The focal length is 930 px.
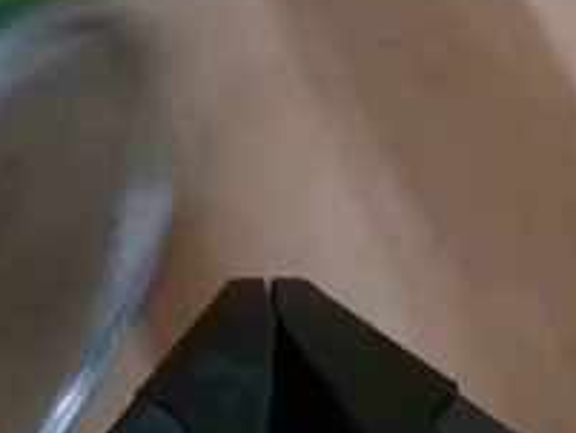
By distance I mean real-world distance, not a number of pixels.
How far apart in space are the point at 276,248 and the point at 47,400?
46 millimetres

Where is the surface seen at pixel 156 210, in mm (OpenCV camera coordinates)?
(-24, -1, 167)

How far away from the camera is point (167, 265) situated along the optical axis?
0.165m

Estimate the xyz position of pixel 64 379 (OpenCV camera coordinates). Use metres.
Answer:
(-0.037, 0.027, 0.151)

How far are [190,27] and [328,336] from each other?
107mm

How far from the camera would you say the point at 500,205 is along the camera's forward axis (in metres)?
0.162

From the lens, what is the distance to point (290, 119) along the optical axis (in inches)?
6.76

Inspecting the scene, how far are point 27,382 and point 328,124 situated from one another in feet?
0.228

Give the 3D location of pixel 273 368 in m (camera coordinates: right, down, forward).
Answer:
(-0.002, 0.013, 0.082)

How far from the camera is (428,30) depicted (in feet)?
0.573

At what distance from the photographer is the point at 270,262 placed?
0.163 meters

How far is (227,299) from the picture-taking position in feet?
0.323

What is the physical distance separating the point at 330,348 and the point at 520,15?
0.352ft

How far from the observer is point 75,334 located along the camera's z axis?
0.152m

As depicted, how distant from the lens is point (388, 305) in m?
0.158

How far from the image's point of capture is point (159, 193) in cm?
16.9
